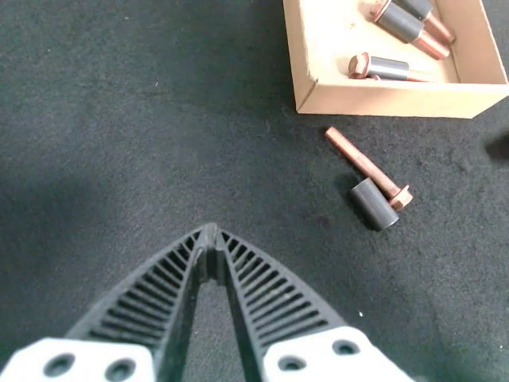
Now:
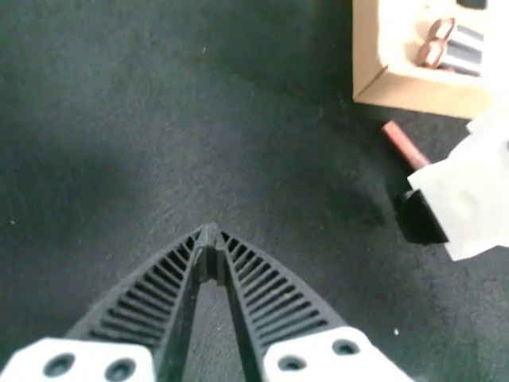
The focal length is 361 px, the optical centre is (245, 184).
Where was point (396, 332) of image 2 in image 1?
[361, 314]
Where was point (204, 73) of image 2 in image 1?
[159, 104]
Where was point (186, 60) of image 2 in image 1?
[141, 95]
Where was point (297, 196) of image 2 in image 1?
[255, 203]
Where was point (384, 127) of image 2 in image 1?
[327, 132]
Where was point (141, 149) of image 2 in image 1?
[106, 178]
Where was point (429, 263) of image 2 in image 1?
[384, 248]
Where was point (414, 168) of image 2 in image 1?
[358, 165]
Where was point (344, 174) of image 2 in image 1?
[296, 178]
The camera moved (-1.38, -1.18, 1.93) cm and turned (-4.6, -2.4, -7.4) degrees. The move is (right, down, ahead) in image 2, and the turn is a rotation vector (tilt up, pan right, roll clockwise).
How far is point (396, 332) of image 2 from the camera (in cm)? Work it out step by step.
Same point in image 1: (361, 314)
Lens distortion: small
Without the rotation = (361, 314) rotated by (4.6, 2.4, 7.4) degrees = (359, 298)
Shift in x = 359 − 396 = -37 px
Pixels from centre = 359 − 245 = 114 px
Depth = (focal length × move right − pixels from centre × move ahead) / shift = (361 × (-1.38) − 114 × 1.93) / (-37) = (-498.18 − 220.02) / (-37) = -718.2 / (-37) = 19.4 cm
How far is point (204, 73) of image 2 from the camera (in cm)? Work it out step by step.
Same point in image 1: (159, 104)
Lens distortion: small
Without the rotation = (159, 104) rotated by (4.6, 2.4, 7.4) degrees = (186, 64)
Shift in x = 186 − 204 = -18 px
Pixels from centre = 186 − 245 = -59 px
Depth = (focal length × move right − pixels from centre × move ahead) / shift = (361 × (-1.38) − (-59) × 1.93) / (-18) = (-498.18 − (-113.87)) / (-18) = -384.31 / (-18) = 21.4 cm
